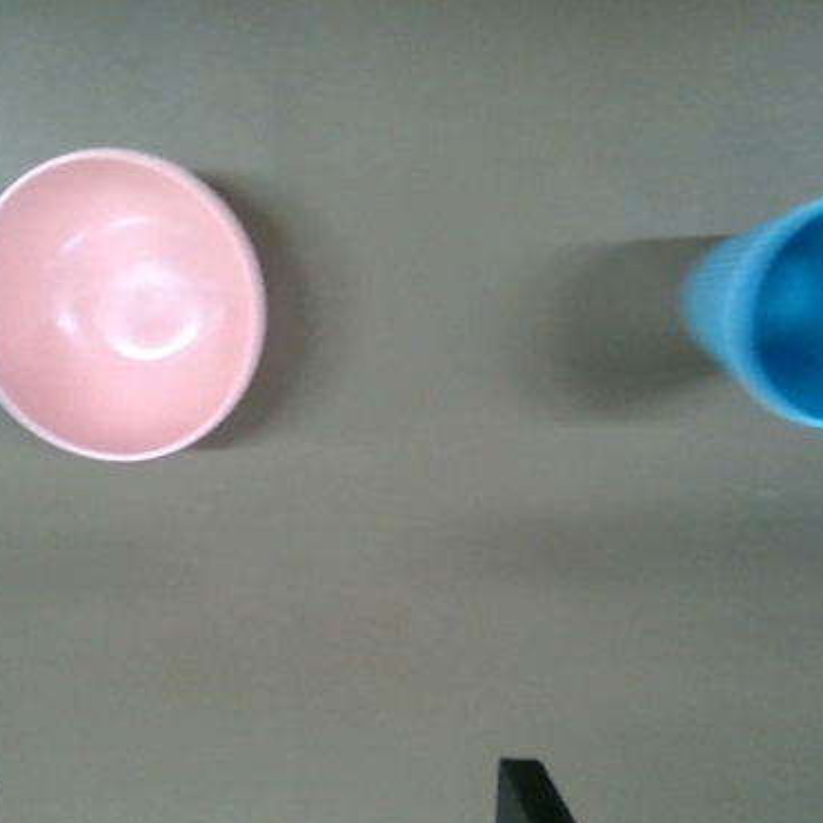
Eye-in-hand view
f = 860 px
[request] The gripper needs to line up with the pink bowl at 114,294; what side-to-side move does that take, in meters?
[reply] left 0.082 meters
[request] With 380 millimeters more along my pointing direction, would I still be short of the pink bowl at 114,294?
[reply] no
